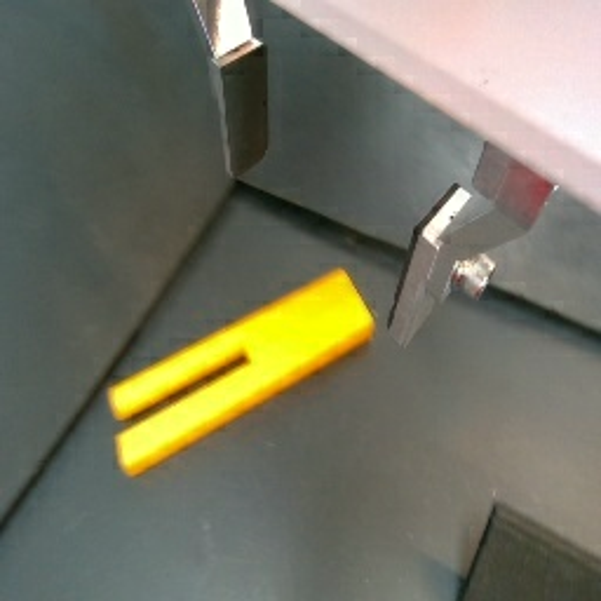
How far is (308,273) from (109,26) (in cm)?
17.6

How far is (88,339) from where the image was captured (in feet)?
0.690

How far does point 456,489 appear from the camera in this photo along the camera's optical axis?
0.191 metres

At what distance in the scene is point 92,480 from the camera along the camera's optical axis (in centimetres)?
19.4

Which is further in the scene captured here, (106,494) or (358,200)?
(358,200)

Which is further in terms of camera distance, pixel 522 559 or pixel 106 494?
pixel 106 494

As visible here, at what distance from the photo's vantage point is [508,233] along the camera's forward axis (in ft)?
0.319

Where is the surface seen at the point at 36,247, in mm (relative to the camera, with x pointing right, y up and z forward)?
(-139, 22, 197)

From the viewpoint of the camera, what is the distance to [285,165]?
0.282 metres

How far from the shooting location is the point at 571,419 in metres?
0.209

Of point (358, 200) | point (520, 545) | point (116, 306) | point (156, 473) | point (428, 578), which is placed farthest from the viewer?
point (358, 200)

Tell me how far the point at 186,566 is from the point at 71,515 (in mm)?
64

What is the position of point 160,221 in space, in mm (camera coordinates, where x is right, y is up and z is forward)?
(-90, 41, 248)

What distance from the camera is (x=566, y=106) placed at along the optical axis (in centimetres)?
5.7

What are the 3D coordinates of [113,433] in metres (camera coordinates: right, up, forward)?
(-0.101, -0.055, 0.206)

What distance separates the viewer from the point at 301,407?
0.700 ft

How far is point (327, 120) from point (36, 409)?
0.749 feet

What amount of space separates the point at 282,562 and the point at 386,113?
0.221 meters

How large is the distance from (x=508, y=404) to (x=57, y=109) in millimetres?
291

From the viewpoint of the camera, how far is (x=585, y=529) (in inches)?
7.15

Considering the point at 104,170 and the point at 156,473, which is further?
the point at 104,170

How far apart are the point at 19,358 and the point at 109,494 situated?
70 millimetres

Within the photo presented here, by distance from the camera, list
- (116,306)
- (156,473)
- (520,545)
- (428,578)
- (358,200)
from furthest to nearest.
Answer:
(358,200), (116,306), (156,473), (428,578), (520,545)
